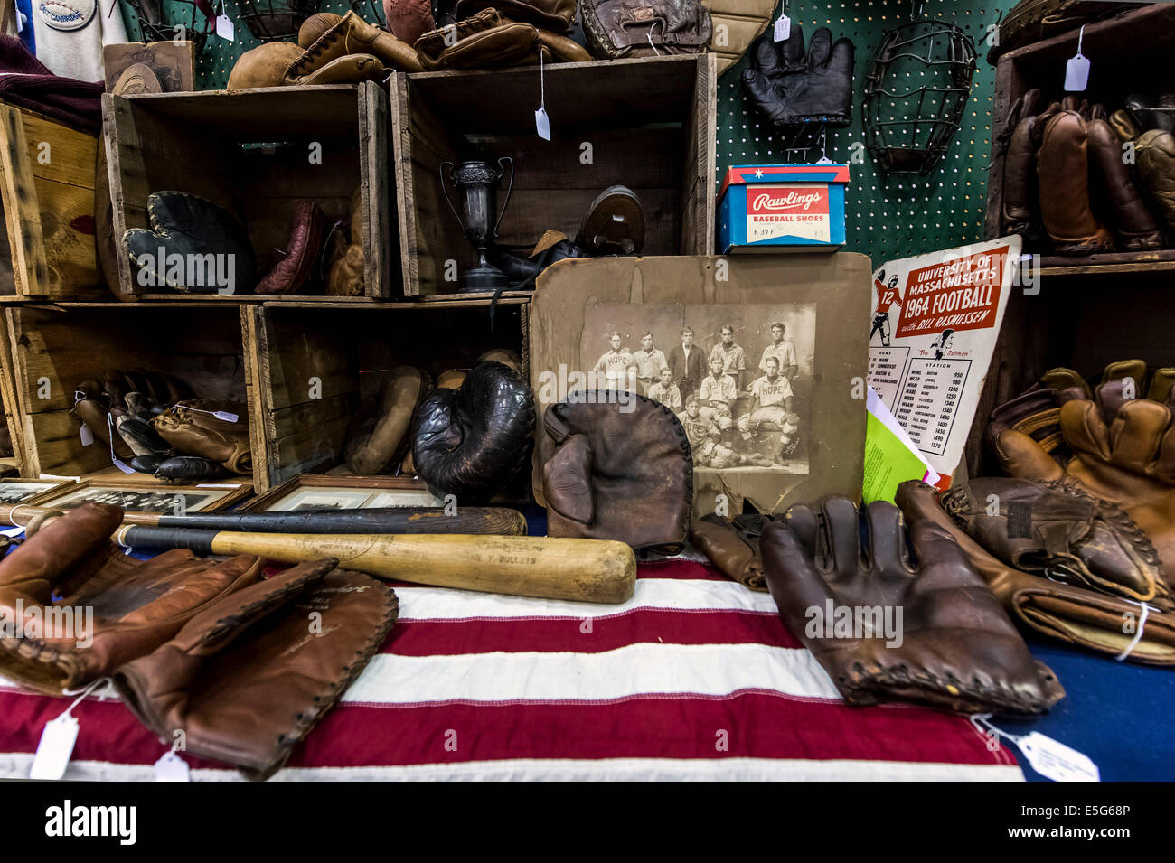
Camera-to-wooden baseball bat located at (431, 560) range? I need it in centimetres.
68.6 cm

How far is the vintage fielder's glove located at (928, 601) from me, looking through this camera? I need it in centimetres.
56.7 cm

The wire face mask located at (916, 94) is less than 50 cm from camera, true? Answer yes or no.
no

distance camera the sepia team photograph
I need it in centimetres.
86.5 cm

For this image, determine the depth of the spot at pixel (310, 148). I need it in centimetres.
110.6 cm

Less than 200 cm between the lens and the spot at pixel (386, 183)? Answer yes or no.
yes

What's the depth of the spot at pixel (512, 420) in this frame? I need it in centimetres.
82.1 cm

